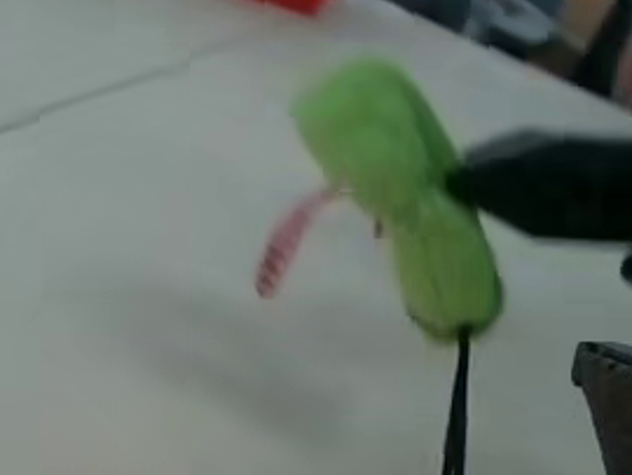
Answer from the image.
How far is it from the surface at 466,272 over to the surface at 394,155? Report lengths in centimeters. Tell me briefly. Answer: It comes to 3.2 cm.
Does the surface at 328,108 sit beyond the 10 cm mark from the camera? Reply YES or NO. Answer: YES.
Guess how far the surface at 394,155 is from the lens. Report lengths in centimeters. Tell me briefly. Answer: 21.8 cm, roughly.
